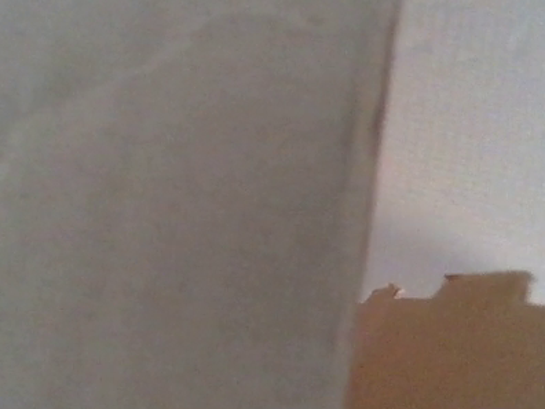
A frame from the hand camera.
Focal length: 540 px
| camera-to-spot at pixel [533, 256] distance (centimetres) | 17.0 |
| depth at the spot at pixel [530, 163] (centimetres) | 17.4 |
| depth reading for the spot at pixel [485, 98] (centimetres) | 17.0 |
